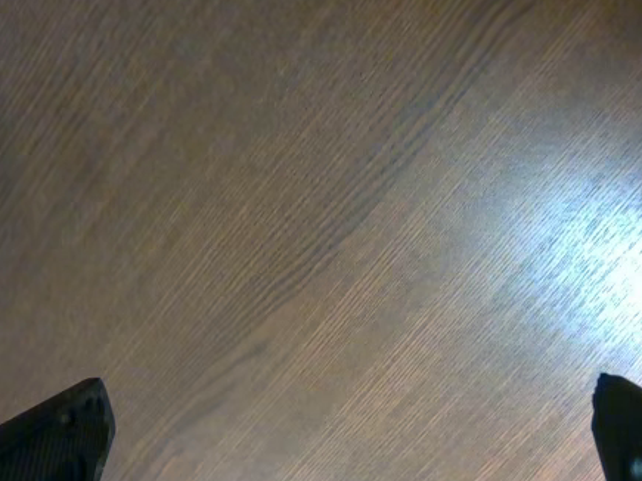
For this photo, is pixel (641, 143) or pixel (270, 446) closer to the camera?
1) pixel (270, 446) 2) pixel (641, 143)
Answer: 2
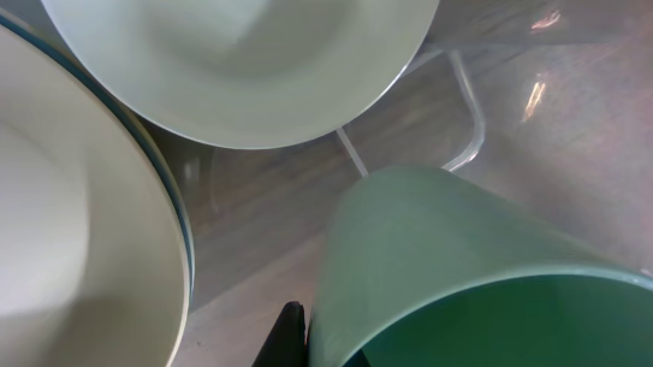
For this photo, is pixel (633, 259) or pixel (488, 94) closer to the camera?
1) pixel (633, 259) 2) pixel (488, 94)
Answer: 2
